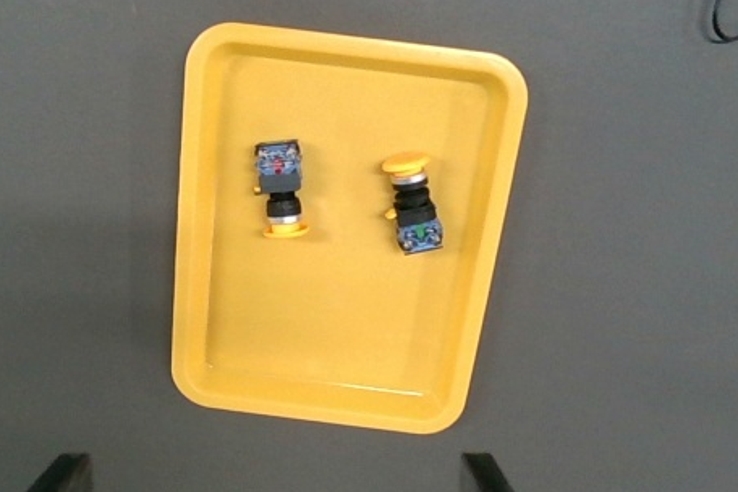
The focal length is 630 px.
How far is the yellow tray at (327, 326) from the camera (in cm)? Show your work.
Actual span ≈ 33.1 cm
Edges: (314, 420), (362, 38)
Span in the image = √((362 − 314)² + (420 − 38)²) = 385 px
Depth = focal length × actual span / span in the image = 630 × 33.1 / 385 = 54.2 cm
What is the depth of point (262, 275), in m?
0.558
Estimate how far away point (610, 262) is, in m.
0.535
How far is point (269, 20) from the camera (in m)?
0.496
